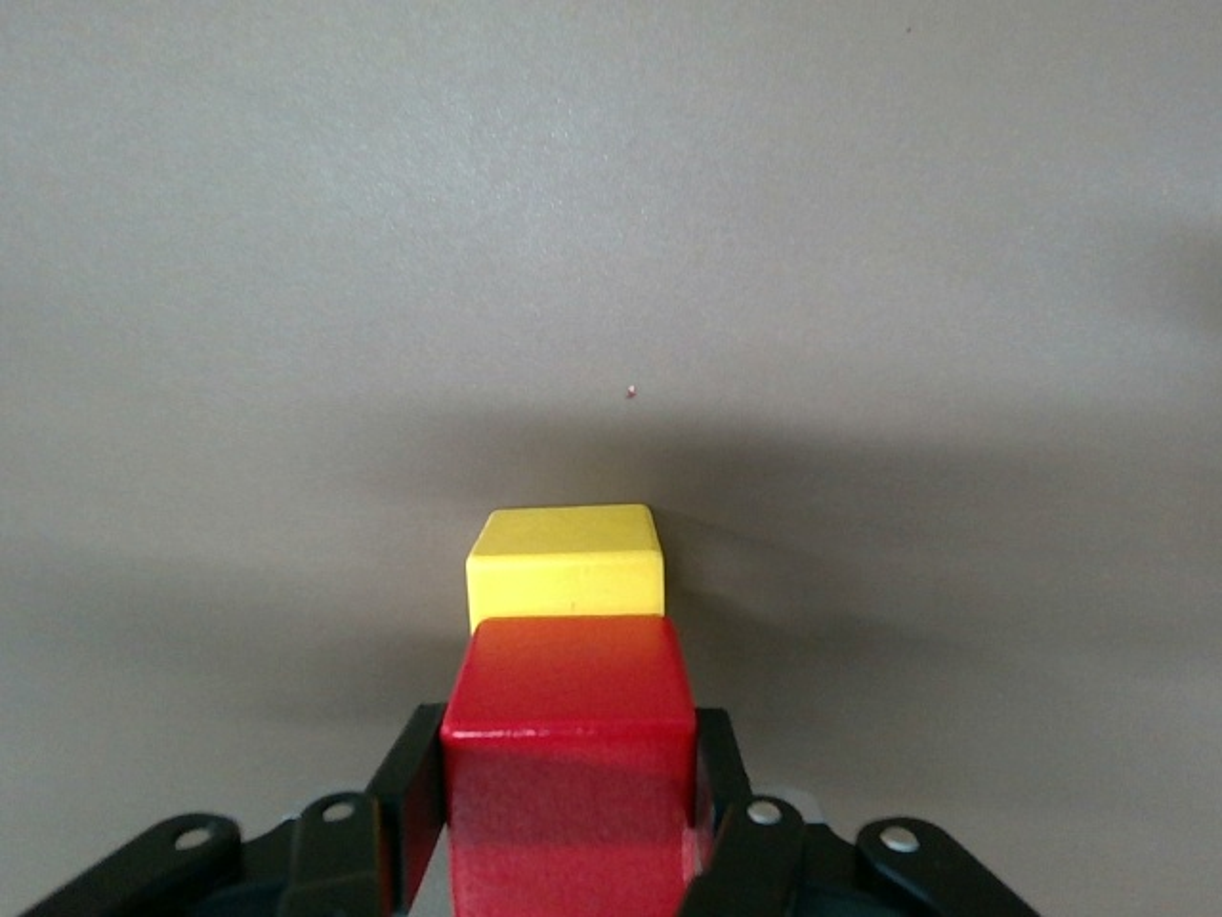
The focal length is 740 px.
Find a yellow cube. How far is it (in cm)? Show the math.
Pixel: (566, 558)
Opposite edges: (466, 573), (662, 554)
Span in pixels = sqrt((662 - 466)^2 + (573 - 554)^2) = 197 px
Actual span: about 4.9 cm
Distance = focal length * actual span / span in pixels = 740 * 4.9 / 197 = 18.4 cm
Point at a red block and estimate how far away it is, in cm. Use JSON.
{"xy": [569, 805], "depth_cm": 14.1}
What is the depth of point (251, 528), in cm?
22.5
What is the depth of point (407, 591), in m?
0.231
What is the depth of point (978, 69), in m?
0.201
